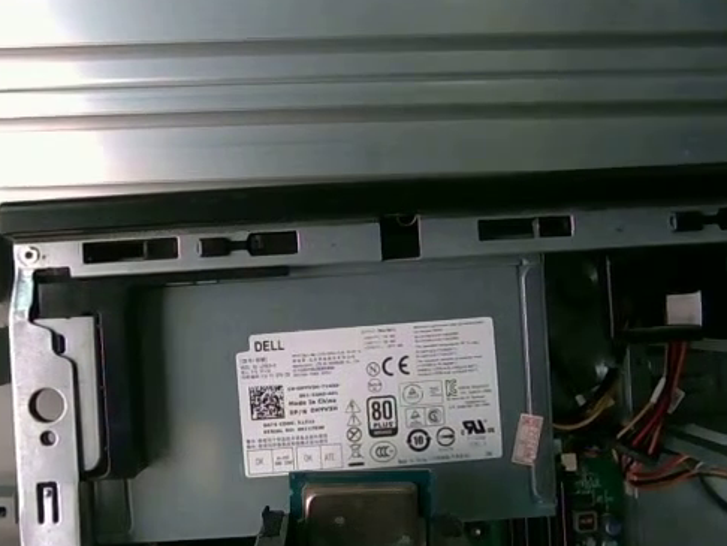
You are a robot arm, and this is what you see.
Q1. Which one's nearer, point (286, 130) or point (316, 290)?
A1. point (316, 290)

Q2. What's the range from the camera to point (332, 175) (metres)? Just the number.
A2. 0.338

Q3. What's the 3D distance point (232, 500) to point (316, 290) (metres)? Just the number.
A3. 0.067

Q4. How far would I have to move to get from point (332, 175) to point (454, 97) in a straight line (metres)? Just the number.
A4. 0.082

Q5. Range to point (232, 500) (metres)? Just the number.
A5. 0.169

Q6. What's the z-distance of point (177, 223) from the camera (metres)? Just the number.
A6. 0.162

